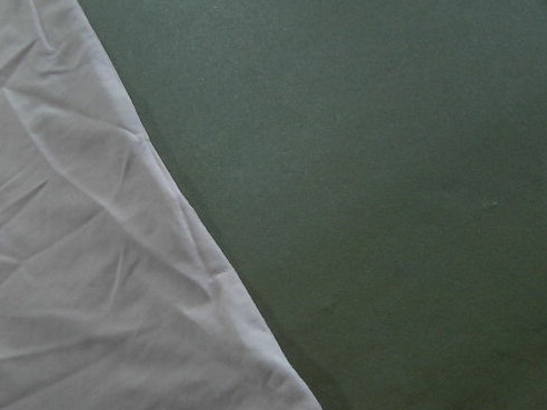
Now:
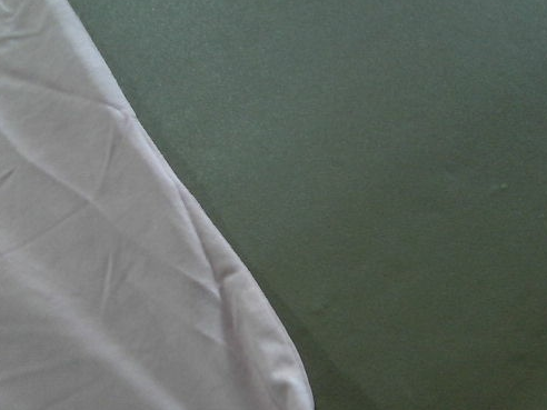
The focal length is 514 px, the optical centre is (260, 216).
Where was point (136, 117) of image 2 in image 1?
[151, 139]
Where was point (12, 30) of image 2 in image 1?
[53, 66]
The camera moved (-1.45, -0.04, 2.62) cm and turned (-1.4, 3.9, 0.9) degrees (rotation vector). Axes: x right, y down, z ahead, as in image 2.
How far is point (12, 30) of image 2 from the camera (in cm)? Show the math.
Same point in image 1: (53, 66)
Lens distortion: small
With the camera's turn undone = (53, 66) rotated by (1.4, -3.9, -0.9) degrees = (7, 51)
Shift in y = 51 - 30 = 21 px
Pixels from centre = 51 - 216 = -165 px
Depth = (focal length · move down - pixels from centre · move ahead) / shift = (514 · (-0.04) - (-165) · 2.62) / 21 = (-20.56 - (-432.3)) / 21 = 411.74 / 21 = 19.6 cm
